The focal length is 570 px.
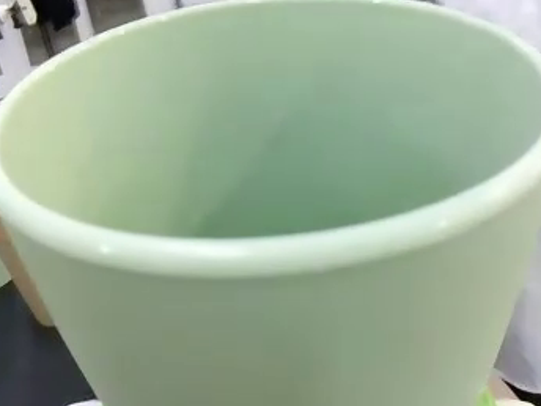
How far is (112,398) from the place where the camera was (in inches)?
3.05

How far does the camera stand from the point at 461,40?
0.308 feet

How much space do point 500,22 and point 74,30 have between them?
12.608 ft

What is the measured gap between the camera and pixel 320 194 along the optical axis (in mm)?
128

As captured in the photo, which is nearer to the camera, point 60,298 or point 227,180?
point 60,298

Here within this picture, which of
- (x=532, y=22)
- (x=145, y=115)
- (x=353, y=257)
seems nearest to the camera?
(x=353, y=257)

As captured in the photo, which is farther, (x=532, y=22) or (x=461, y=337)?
(x=532, y=22)

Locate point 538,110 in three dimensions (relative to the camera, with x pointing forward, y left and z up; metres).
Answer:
(0.075, -0.038, 0.013)

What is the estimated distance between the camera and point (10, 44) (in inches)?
147.16

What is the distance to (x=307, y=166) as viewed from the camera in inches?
4.97

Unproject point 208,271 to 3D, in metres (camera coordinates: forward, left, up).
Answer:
(0.054, 0.006, -0.007)

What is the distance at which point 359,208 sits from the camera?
0.13 meters

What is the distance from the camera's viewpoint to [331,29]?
0.11 meters

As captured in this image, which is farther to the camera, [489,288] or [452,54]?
[452,54]

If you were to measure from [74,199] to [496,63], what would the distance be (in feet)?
0.25

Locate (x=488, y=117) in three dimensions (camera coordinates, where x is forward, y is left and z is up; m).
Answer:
(0.093, -0.037, 0.015)

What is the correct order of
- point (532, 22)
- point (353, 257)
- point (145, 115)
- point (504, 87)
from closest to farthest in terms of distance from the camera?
point (353, 257)
point (504, 87)
point (145, 115)
point (532, 22)

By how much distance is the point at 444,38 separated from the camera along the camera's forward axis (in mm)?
97

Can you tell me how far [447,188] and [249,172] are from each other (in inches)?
1.73

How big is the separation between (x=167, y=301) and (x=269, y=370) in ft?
0.05

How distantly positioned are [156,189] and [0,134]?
0.147 ft

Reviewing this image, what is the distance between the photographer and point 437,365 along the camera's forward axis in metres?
0.07
